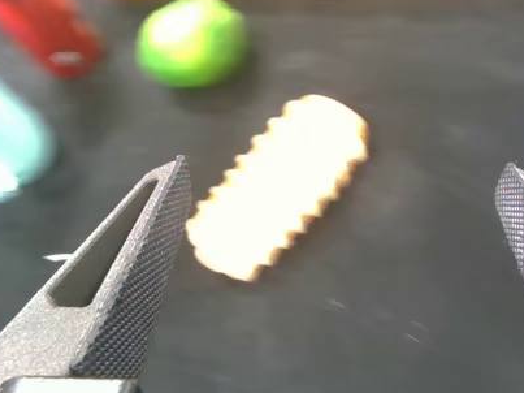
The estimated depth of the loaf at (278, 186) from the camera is 11.6 inches.
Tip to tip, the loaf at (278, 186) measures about 6.1 inches.
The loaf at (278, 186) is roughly 2.8 inches across.
